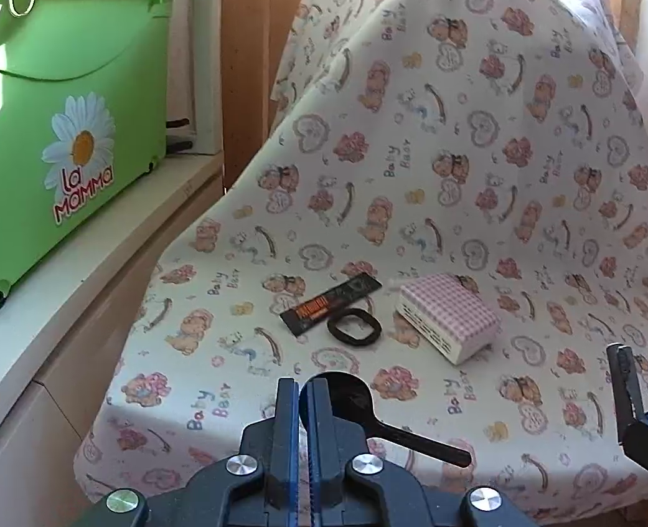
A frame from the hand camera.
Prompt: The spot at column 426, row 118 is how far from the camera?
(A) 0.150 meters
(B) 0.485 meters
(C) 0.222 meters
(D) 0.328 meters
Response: (D) 0.328 meters

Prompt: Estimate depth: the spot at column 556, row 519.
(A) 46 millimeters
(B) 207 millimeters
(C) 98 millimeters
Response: (B) 207 millimeters

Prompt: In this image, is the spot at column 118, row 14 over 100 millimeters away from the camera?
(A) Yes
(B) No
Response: (A) Yes

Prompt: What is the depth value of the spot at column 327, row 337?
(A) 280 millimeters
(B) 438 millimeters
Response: (A) 280 millimeters

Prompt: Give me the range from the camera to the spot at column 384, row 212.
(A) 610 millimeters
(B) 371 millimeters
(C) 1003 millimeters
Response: (B) 371 millimeters

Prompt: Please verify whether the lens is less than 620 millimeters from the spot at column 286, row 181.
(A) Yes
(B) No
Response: (A) Yes

